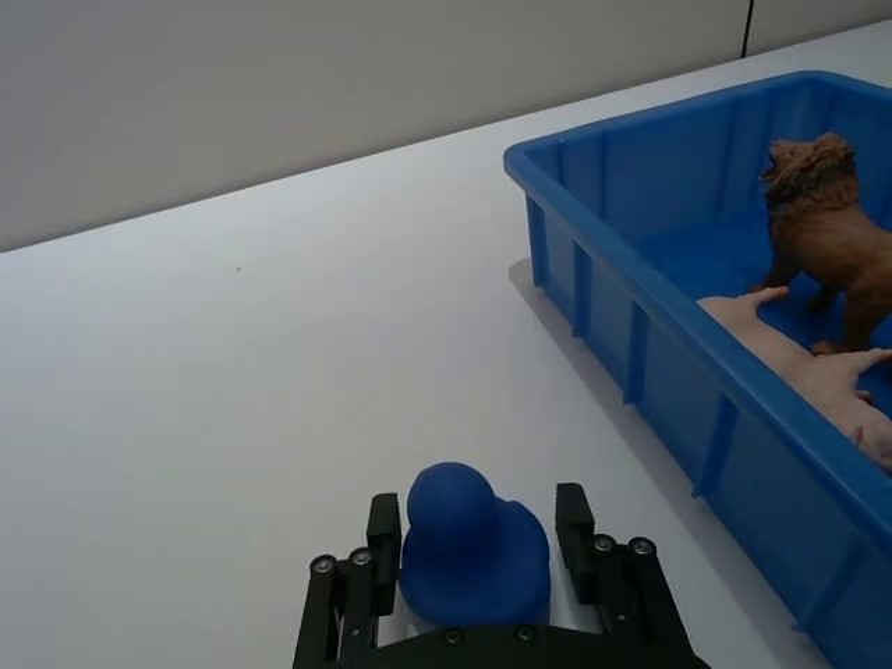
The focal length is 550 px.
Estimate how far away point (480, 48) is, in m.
0.443
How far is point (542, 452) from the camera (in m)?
0.219
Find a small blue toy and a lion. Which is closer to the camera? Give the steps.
Small blue toy: at (474, 558), depth ≈ 14.6 cm
Lion: at (824, 211), depth ≈ 20.4 cm
Depths: 14.6 < 20.4
Answer: small blue toy
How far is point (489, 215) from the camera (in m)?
0.351
